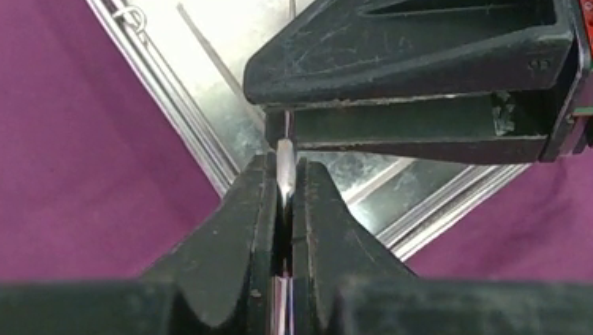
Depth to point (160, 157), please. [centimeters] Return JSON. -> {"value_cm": 41.2}
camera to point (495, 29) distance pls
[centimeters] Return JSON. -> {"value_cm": 16.8}
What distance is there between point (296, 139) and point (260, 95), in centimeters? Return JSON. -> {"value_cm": 2.4}
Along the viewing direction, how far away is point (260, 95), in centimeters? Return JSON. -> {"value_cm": 17.3}
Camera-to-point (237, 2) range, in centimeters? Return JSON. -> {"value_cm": 42.4}
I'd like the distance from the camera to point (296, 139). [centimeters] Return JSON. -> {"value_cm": 19.2}
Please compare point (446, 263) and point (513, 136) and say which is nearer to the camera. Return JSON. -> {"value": "point (513, 136)"}
